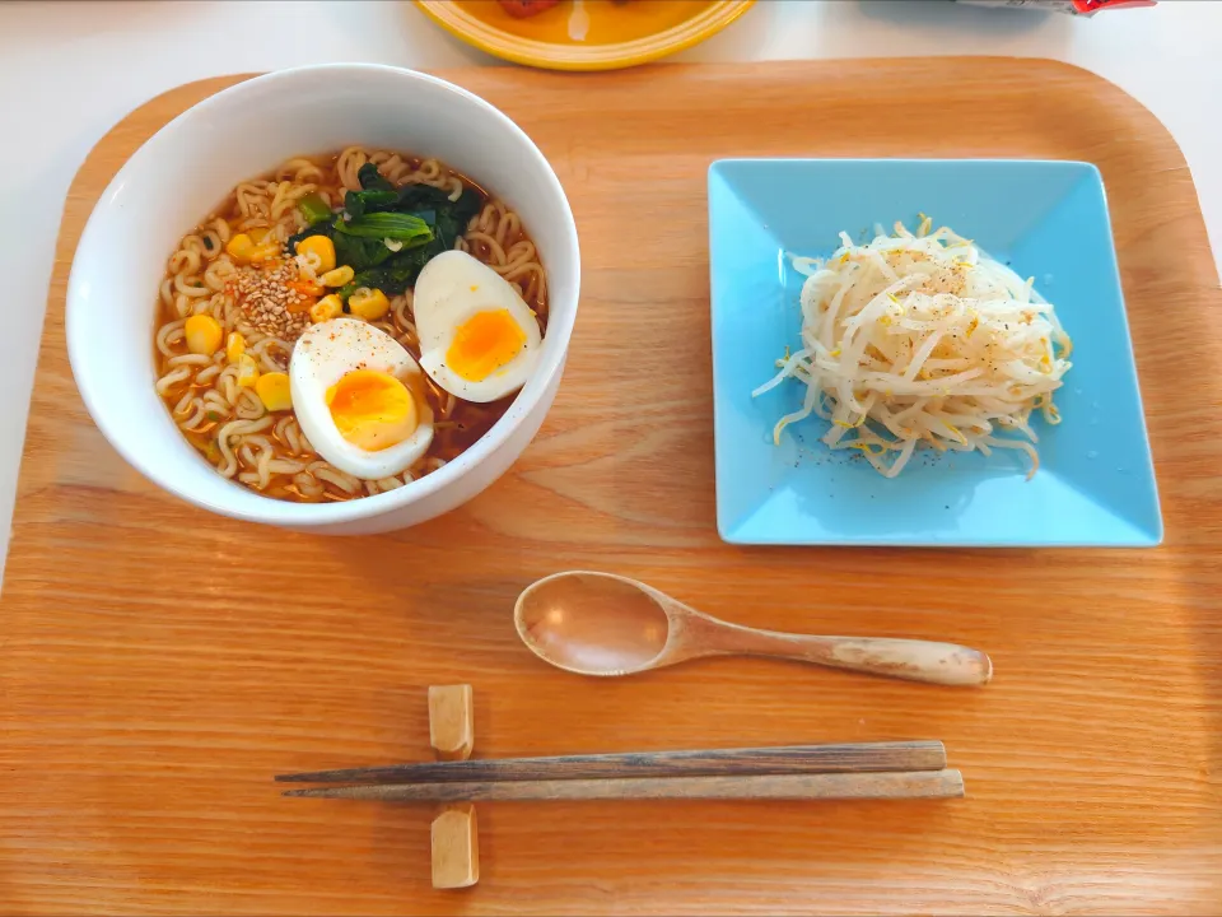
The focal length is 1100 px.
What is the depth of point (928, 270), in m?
0.41
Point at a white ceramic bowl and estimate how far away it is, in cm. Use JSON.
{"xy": [251, 152], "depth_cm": 37.0}
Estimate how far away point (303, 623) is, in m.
0.37
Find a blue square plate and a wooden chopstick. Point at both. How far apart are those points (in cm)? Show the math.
Blue square plate: at (931, 484), depth: about 39.2 cm
Wooden chopstick: at (671, 786), depth: about 34.5 cm
Difference in the image plane: about 13.3 cm
Depth difference = 39.2 - 34.5 = 4.7 cm
Distance = sqrt(difference in the image plane^2 + depth difference^2) = sqrt(13.3^2 + 4.7^2) = 14.1 cm
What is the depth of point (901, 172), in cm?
42.5
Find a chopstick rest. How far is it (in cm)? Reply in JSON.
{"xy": [460, 815], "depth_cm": 34.4}
